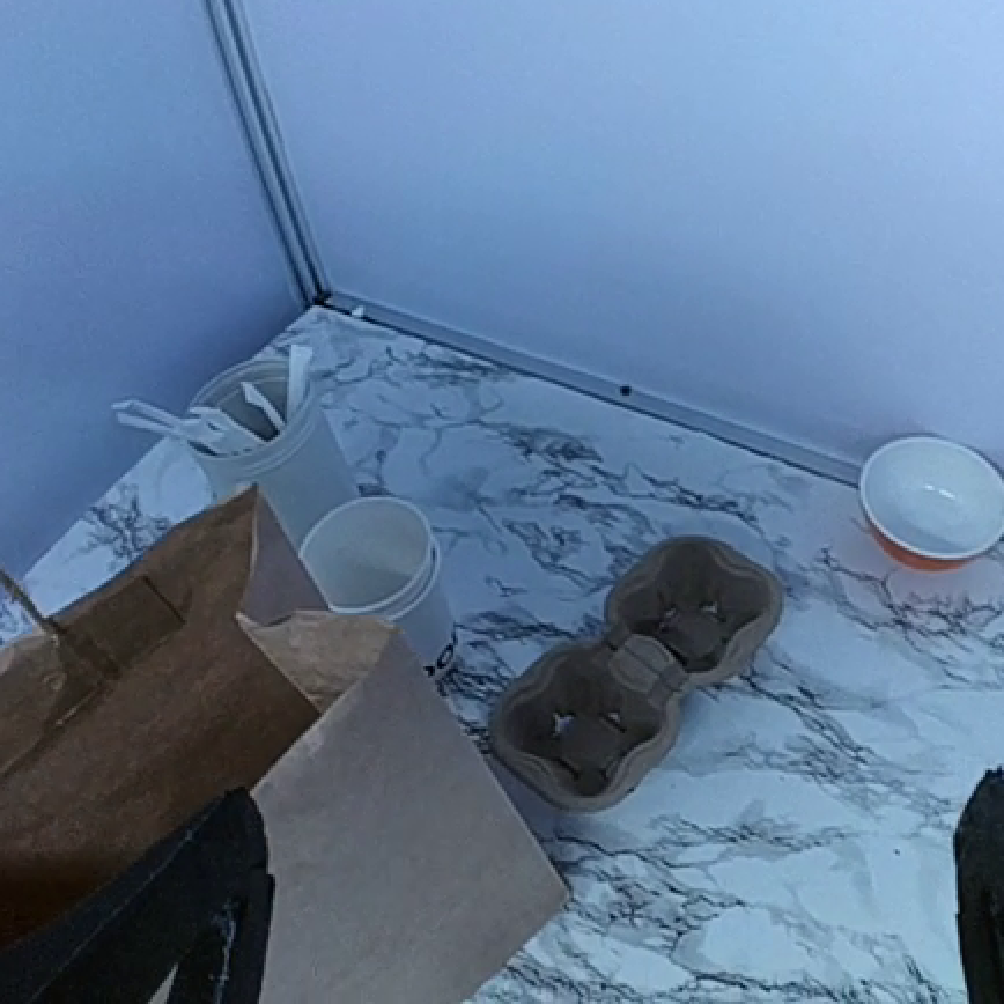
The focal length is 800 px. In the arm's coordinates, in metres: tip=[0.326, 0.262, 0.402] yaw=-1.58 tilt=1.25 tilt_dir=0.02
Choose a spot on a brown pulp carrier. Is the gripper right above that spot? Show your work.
Brown pulp carrier: pixel (637, 672)
Spot straight below the gripper: below the picture
Gap right in the picture ≈ -0.010 m
Gap up in the picture ≈ 0.217 m
Picture right, in the arm's axes = (cos(yaw), sin(yaw)) = (cos(-1.58), sin(-1.58)) = (-0.009, -1.000)
Picture up, in the arm's axes = (-sin(yaw), cos(yaw)) = (1.000, -0.009)
Move = gap right × picture right + gap up × picture up = -0.010 × (-0.009, -1.000) + 0.217 × (1.000, -0.009) = (0.217, 0.008) m
Goal = tip + move = (0.326, 0.262) + (0.217, 0.008) = (0.543, 0.270) m
Length of the move = √(0.217² + 0.008²) = 0.217 m
Lined up (within 0.02 m)? 0.217 ≥ 0.02, so no
